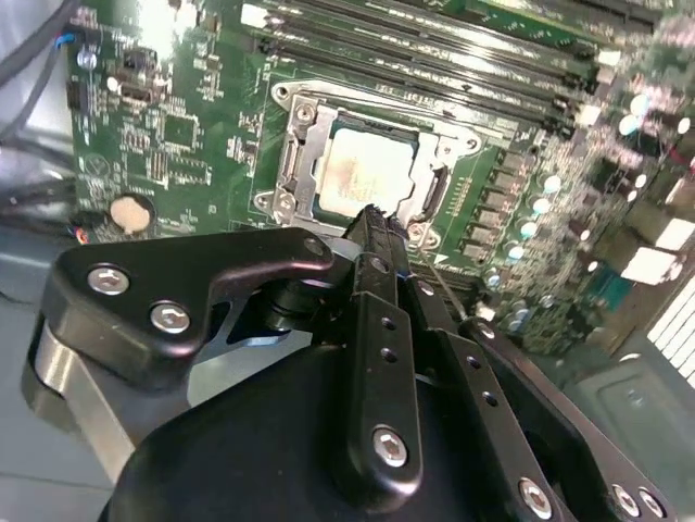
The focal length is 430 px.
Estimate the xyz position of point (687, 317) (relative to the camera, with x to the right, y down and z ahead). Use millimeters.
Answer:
(165, 28, 204)

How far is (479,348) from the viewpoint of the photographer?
101mm

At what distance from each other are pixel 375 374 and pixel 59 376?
0.174 feet

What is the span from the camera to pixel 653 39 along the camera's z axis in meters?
0.19

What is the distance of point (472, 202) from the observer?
8.90 inches

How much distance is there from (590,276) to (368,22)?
0.19 meters

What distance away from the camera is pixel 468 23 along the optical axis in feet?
0.59

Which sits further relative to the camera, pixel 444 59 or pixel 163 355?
pixel 444 59

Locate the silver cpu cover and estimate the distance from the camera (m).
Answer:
(440,163), 0.213 m

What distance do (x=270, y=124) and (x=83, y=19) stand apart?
89 mm

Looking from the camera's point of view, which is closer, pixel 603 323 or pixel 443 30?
pixel 443 30

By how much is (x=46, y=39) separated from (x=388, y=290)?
0.530 feet

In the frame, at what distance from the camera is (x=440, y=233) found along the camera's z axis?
0.23 m

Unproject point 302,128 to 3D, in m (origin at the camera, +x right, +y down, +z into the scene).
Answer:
(-0.020, -0.061, 0.203)

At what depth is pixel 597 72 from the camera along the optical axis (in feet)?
0.60

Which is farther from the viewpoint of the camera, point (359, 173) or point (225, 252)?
point (359, 173)

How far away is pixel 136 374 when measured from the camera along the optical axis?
6.6 centimetres

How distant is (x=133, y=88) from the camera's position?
0.18 meters
